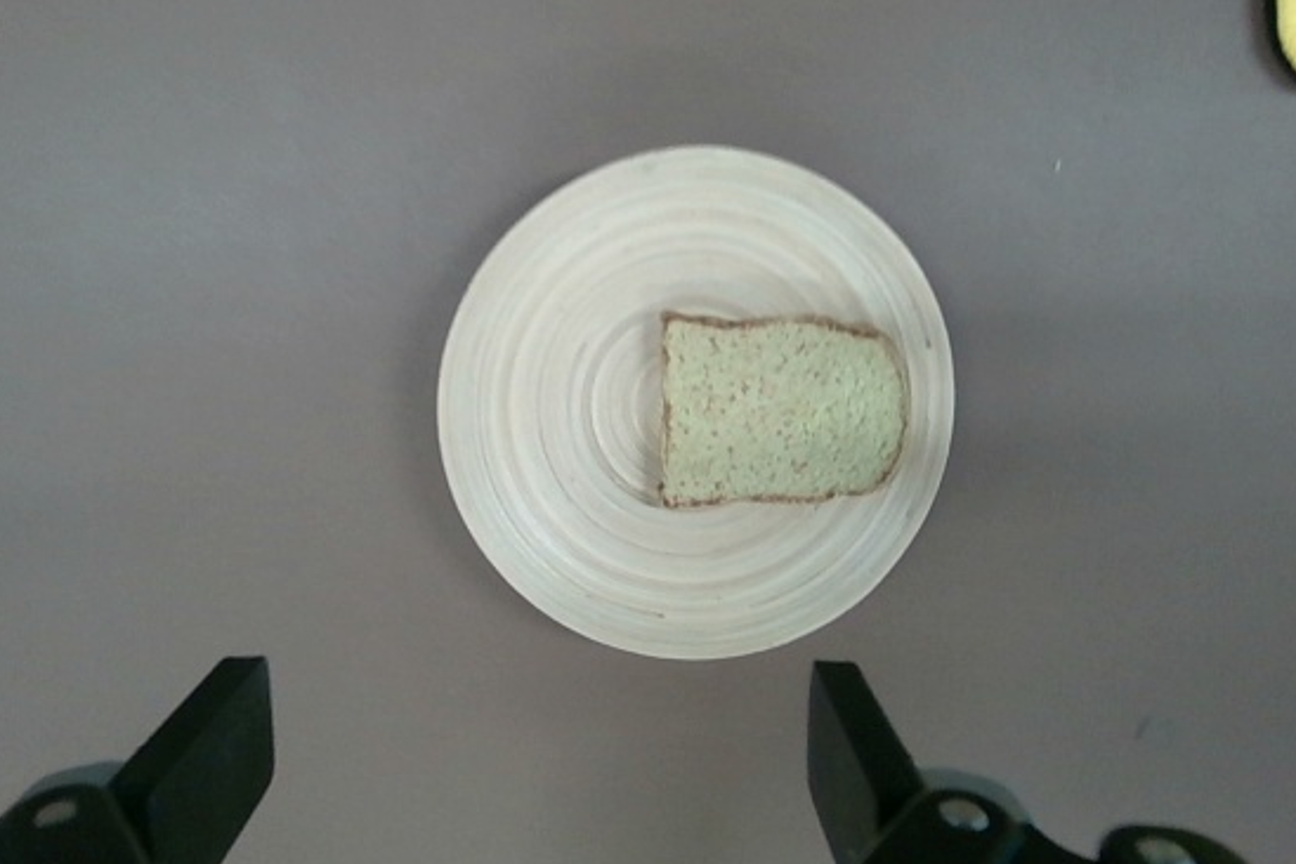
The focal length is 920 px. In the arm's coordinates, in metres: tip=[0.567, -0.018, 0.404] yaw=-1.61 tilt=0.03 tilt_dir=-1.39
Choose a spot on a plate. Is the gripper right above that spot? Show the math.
Plate: pixel (544, 430)
Going straight down, the gripper lands at: (563, 419)
Gap right in the image: about -0.012 m
Gap up in the image: about -0.006 m
Image right, in the arm's axes = (cos(yaw), sin(yaw)) = (cos(-1.61), sin(-1.61)) = (-0.039, -0.999)
Image up, in the arm's axes = (-sin(yaw), cos(yaw)) = (0.999, -0.039)
Move = gap right * image right + gap up * image up = -0.012 * (-0.039, -0.999) + (-0.006) * (0.999, -0.039) = (-0.006, 0.012) m
Target = tip + move = (0.567, -0.018) + (-0.006, 0.012) = (0.561, -0.006) m
Distance to move = sqrt((-0.006)^2 + 0.012^2) = 0.013 m
Lined up (within 0.02 m)? 0.013 < 0.02, so yes
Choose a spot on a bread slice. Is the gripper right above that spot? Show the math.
Bread slice: pixel (782, 411)
Going straight down, the gripper lands at: (563, 419)
Gap right in the image: about 0.129 m
Gap up in the image: about 0.004 m
Image right, in the arm's axes = (cos(yaw), sin(yaw)) = (cos(-1.61), sin(-1.61)) = (-0.039, -0.999)
Image up, in the arm's axes = (-sin(yaw), cos(yaw)) = (0.999, -0.039)
Move = gap right * image right + gap up * image up = 0.129 * (-0.039, -0.999) + 0.004 * (0.999, -0.039) = (-0.001, -0.129) m
Target = tip + move = (0.567, -0.018) + (-0.001, -0.129) = (0.566, -0.147) m
Distance to move = sqrt((-0.001)^2 + (-0.129)^2) = 0.129 m
Lined up (within 0.02 m)? 0.129 >= 0.02, so no
